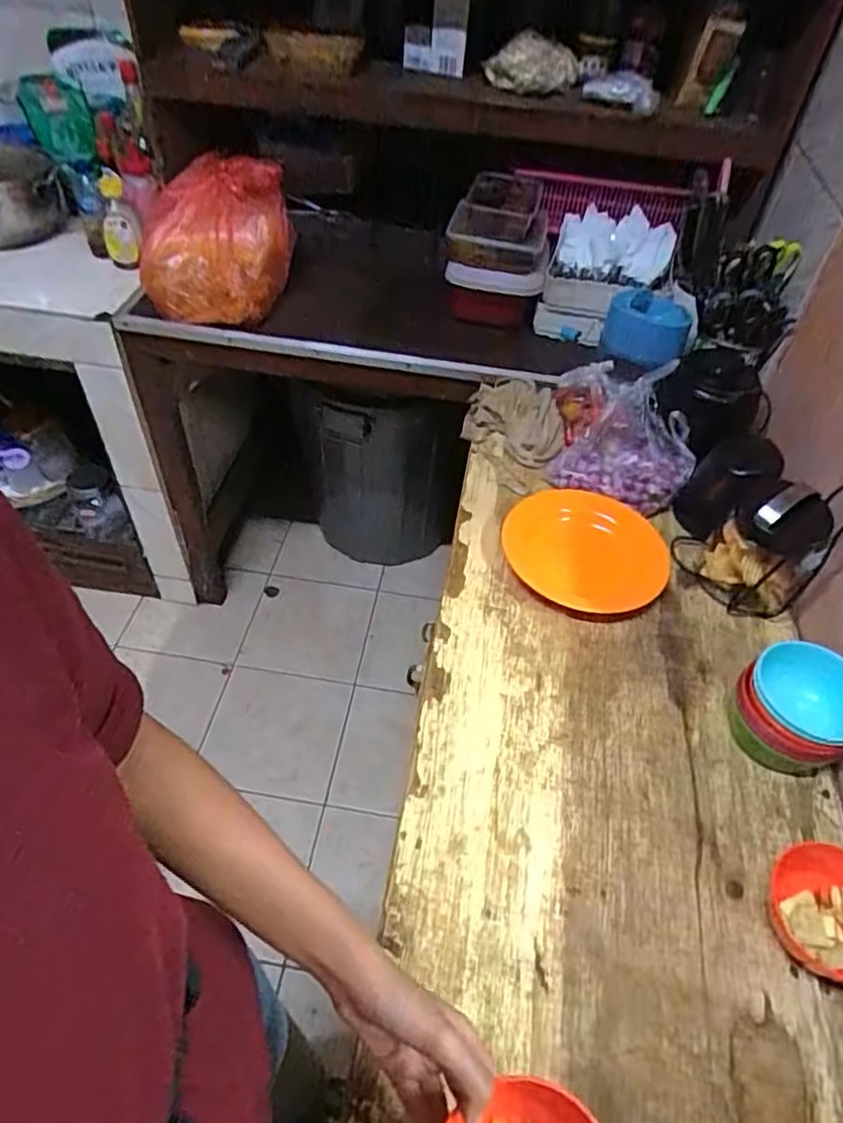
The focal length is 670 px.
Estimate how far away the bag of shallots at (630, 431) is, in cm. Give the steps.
Endpoints: (646, 373), (646, 517)
Actual size ≈ 20.4 cm
Size in pixels = 517 - 373 = 144 px
Depth = focal length · actual size / size in pixels = 670 · 20.4 / 144 = 94.9 cm
